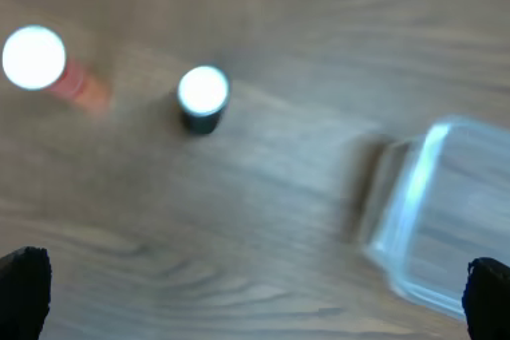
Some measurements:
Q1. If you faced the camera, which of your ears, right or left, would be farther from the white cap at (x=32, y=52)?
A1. left

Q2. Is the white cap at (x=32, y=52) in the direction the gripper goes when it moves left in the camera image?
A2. yes

